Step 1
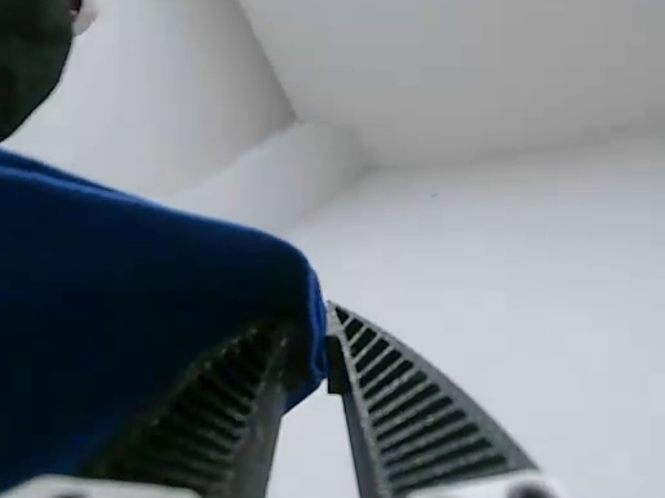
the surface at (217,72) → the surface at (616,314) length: 0.826 m.
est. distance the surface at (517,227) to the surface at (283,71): 0.641 m.
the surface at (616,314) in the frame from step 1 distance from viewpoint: 0.440 m.
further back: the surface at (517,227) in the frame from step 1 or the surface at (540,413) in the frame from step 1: The surface at (517,227) in the frame from step 1.
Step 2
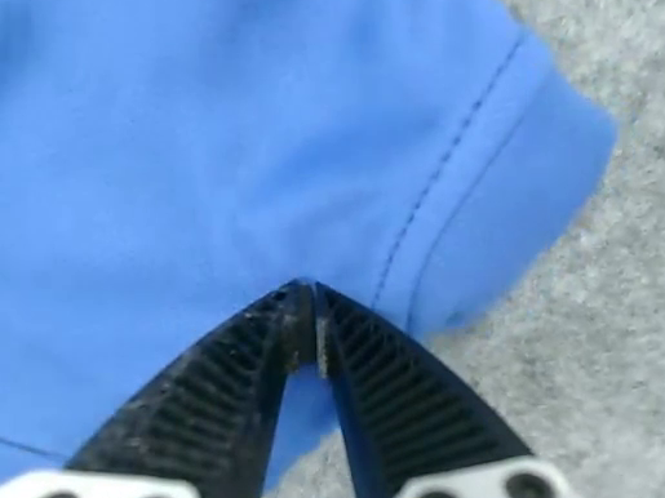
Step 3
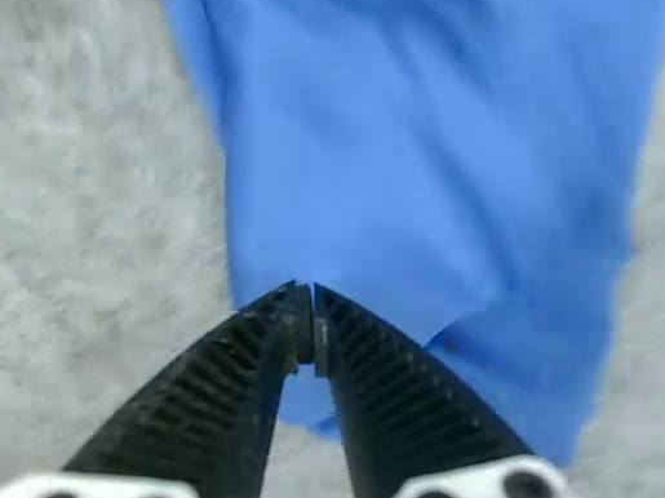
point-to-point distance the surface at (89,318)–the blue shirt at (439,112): 0.129 m.
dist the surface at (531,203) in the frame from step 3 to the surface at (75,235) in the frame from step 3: 0.135 m.
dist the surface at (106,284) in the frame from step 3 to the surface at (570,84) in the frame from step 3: 0.149 m.
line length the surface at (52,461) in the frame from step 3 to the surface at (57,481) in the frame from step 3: 0.170 m.
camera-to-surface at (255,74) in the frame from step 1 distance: 1.098 m.
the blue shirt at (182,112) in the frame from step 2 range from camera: 0.116 m.
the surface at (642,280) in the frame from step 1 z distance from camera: 0.462 m.
